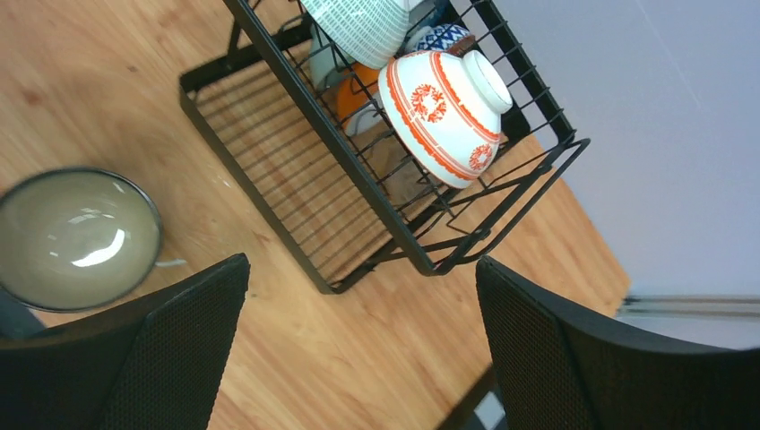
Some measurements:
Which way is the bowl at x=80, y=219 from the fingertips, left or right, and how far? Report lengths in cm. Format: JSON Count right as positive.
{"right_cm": -28.7}
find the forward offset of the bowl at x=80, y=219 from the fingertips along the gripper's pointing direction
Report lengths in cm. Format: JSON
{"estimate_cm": 15.6}
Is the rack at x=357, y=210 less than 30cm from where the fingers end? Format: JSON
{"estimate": false}
